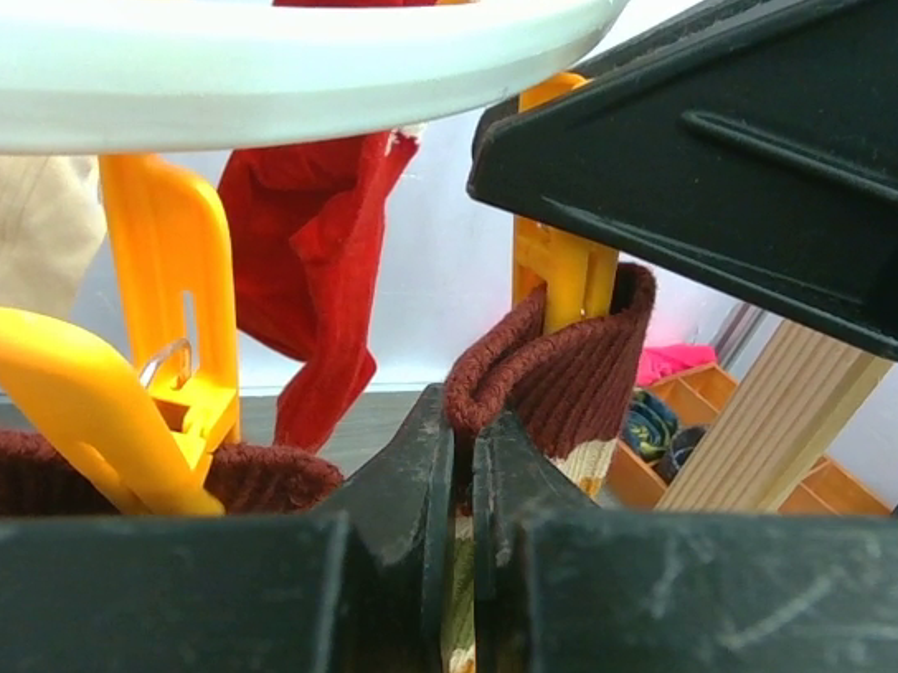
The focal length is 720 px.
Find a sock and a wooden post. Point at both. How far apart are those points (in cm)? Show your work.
Sock: at (306, 192), depth ~ 27.8 cm
Wooden post: at (811, 378), depth ~ 28.3 cm
Difference across the image ~ 21.3 cm
Depth difference = 28.3 - 27.8 = 0.5 cm
Total distance = sqrt(difference across the image**2 + depth difference**2) = sqrt(21.3**2 + 0.5**2) = 21.3 cm
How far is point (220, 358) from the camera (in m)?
0.093
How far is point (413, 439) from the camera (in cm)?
11.3
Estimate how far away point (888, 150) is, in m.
0.115
